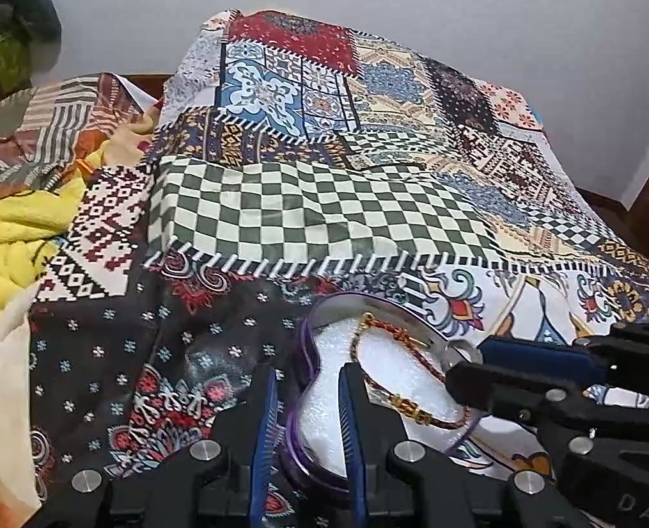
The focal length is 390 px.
**Need depth of the point at (354, 146) from the camera. Measure in inches. Digits only.**
19.4

**Which is farther from the spot the photo was taken from, the point at (204, 7) or the point at (38, 129)?**
point at (204, 7)

**Tell me if the point at (374, 339) is farther away than the point at (470, 15).**
Nope

**So how far away from us is the point at (328, 196) in this picture? Measure in inches. Digits only.**
11.6

